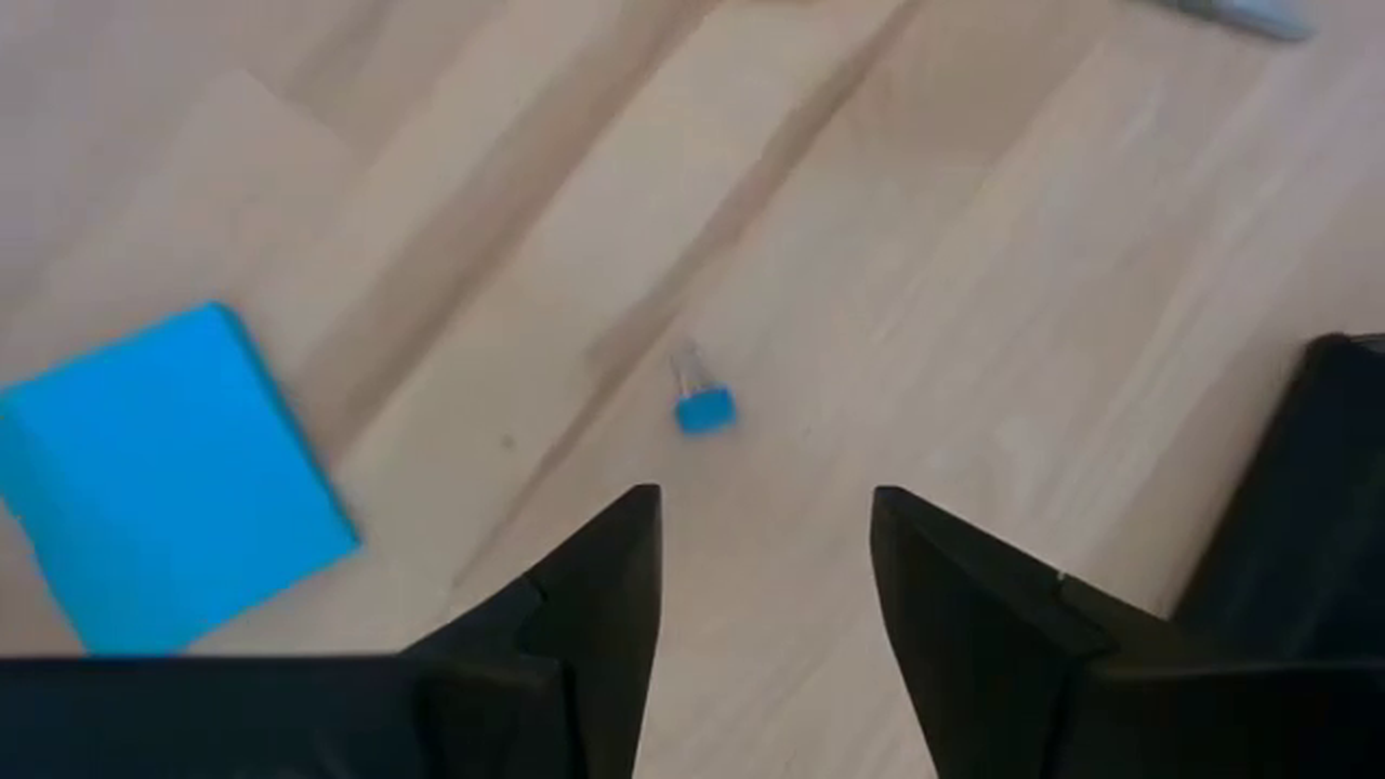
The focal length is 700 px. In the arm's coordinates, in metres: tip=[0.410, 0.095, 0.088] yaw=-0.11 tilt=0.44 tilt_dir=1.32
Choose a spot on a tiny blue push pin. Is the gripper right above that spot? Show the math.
Tiny blue push pin: pixel (704, 405)
Where the gripper would land: (710, 481)
Gap right in the image ≈ -0.002 m
Gap up in the image ≈ 0.021 m
Image right, in the arm's axes = (cos(yaw), sin(yaw)) = (cos(-0.11), sin(-0.11)) = (0.994, -0.110)
Image up, in the arm's axes = (-sin(yaw), cos(yaw)) = (0.110, 0.994)
Move = gap right × image right + gap up × image up = -0.002 × (0.994, -0.110) + 0.021 × (0.110, 0.994) = (0.000, 0.021) m
Goal = tip + move = (0.410, 0.095) + (0.000, 0.021) = (0.410, 0.116) m
Distance to move = √(0.000² + 0.021²) = 0.021 m
Lined up (within 0.02 m)? 0.021 ≥ 0.02, so no
